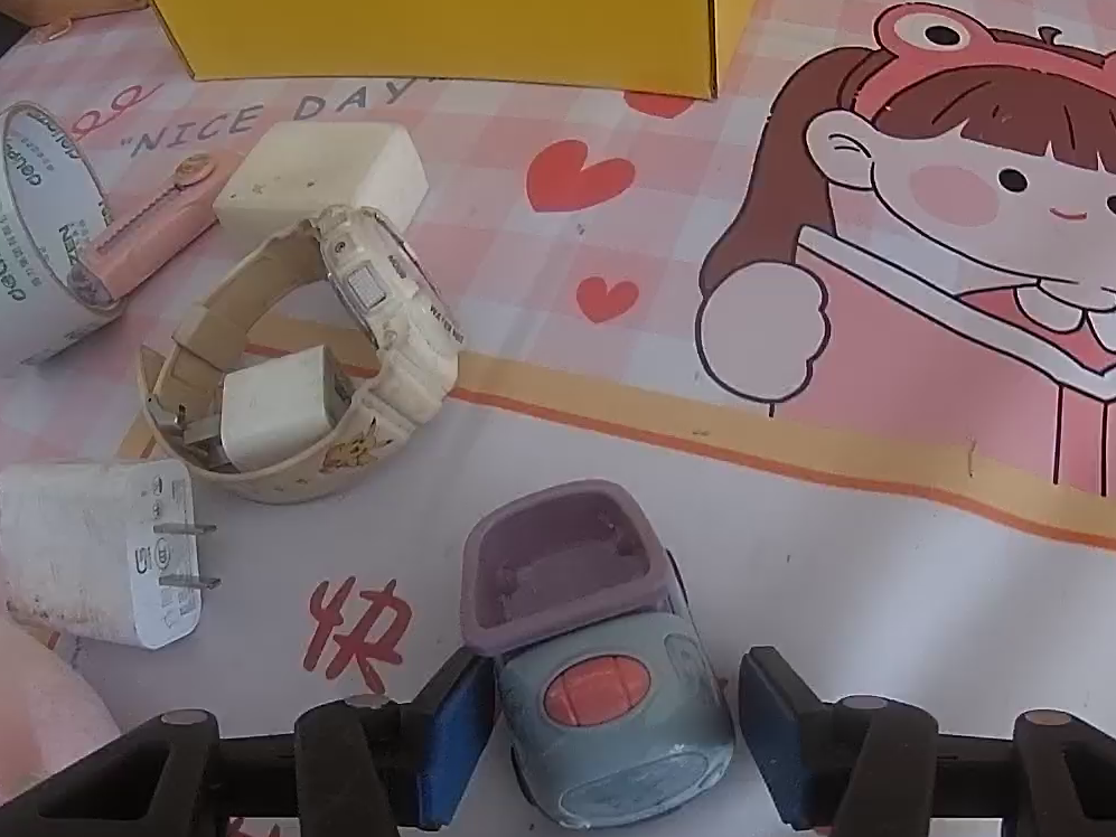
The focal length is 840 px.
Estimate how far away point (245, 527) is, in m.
0.20
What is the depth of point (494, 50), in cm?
26.1
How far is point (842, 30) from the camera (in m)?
0.28
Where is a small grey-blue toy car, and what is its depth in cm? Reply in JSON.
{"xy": [607, 708], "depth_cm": 11.7}
